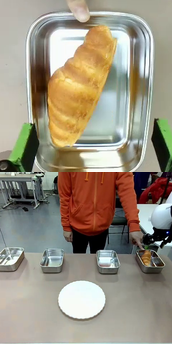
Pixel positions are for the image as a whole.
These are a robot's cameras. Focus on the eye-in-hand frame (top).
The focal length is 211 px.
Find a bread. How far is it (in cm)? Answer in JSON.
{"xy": [79, 87], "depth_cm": 19.3}
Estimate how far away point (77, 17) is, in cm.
19.1
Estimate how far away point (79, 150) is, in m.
0.271
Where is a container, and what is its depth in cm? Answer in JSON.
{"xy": [141, 98], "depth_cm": 22.9}
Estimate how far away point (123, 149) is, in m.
0.266
